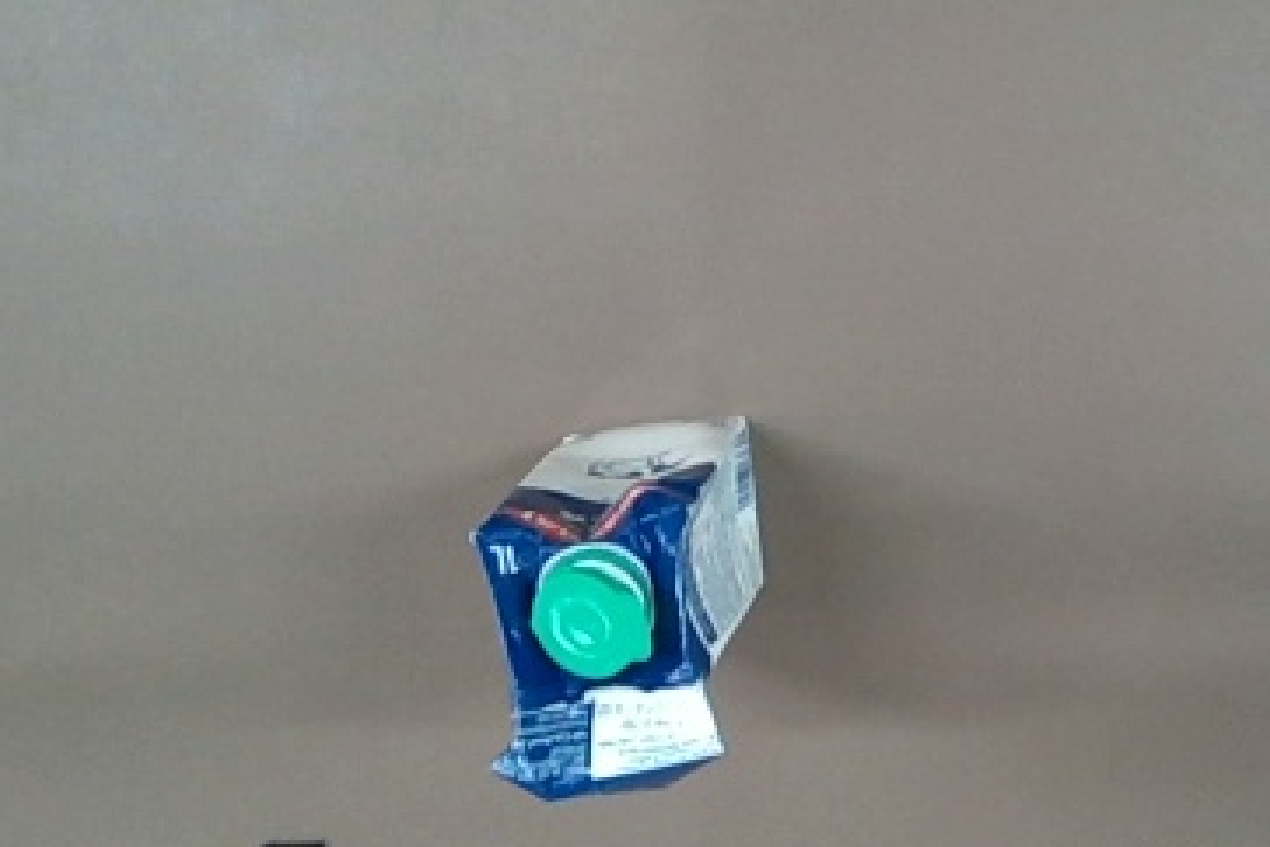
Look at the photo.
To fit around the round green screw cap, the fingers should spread 34 mm.
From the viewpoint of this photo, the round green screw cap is 368 mm away.
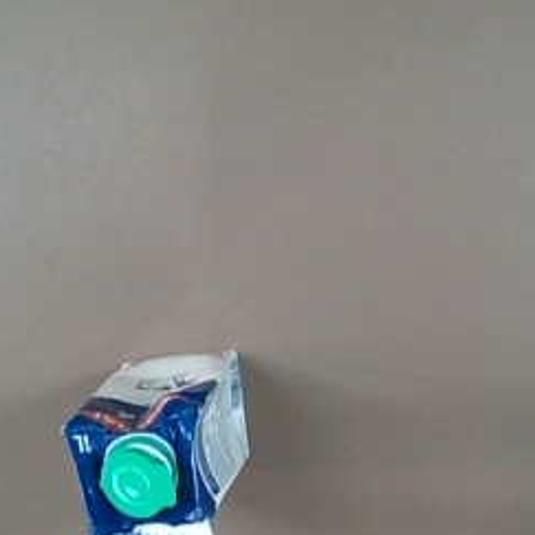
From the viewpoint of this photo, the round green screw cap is 366 mm away.
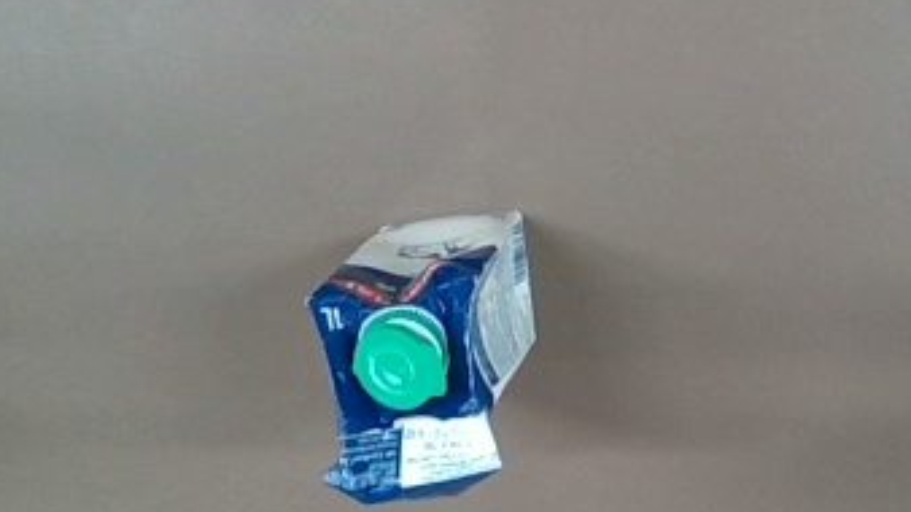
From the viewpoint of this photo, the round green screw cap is 364 mm away.
